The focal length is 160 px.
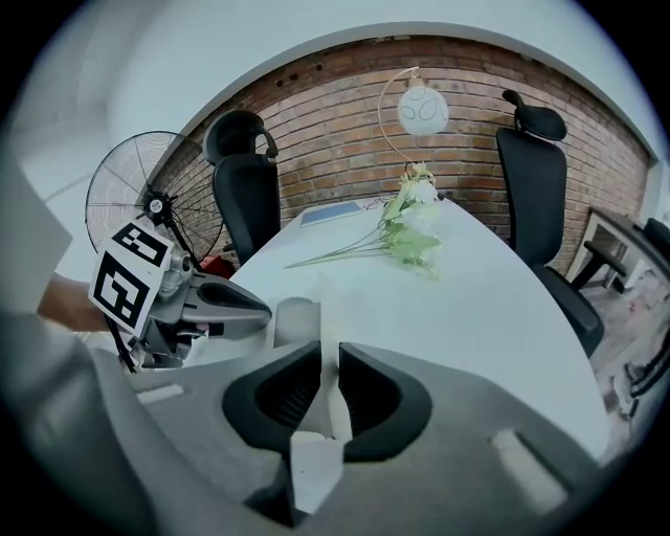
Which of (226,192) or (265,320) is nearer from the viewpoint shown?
(265,320)

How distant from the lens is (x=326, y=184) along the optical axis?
0.715 metres

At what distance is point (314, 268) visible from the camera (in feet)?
0.981

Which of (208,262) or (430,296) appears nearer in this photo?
(430,296)

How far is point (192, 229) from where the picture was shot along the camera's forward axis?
116.4cm

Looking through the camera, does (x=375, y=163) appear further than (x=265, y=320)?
Yes

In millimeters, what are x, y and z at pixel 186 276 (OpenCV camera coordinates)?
(-165, 12, 141)

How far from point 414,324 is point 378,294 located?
0.063 metres

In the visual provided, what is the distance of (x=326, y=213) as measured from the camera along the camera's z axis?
56.7 centimetres

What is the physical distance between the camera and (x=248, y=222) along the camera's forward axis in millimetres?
406

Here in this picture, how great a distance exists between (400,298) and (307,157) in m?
0.750

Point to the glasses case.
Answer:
[295, 322]

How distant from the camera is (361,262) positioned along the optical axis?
0.283 m

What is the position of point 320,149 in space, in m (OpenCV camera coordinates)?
(-0.059, -0.530, 0.623)

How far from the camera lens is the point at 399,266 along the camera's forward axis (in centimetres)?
24.9

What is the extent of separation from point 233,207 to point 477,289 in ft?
1.618

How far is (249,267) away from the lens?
36.9 centimetres

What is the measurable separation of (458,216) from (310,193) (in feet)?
2.130
